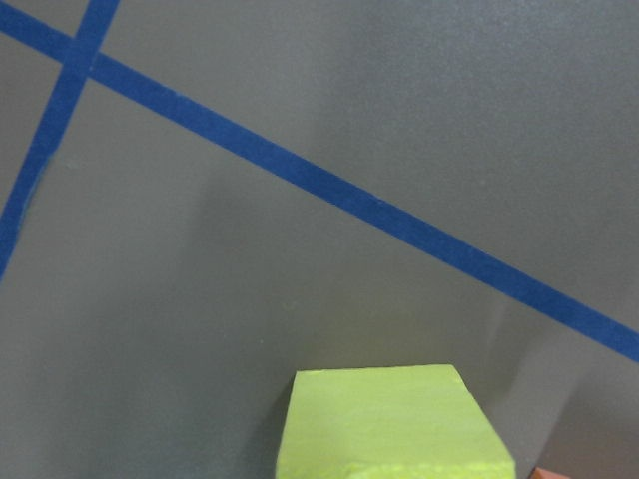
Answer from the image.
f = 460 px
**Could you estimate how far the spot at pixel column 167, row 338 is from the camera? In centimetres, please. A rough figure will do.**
18 cm.

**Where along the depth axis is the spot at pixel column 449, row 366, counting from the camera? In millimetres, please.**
173 mm.

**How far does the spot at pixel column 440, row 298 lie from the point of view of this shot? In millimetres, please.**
171 mm.

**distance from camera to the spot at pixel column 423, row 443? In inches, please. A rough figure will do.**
5 in.

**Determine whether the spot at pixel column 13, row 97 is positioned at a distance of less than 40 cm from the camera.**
Yes.

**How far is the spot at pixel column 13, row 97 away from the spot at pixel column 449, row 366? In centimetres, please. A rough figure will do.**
19 cm.

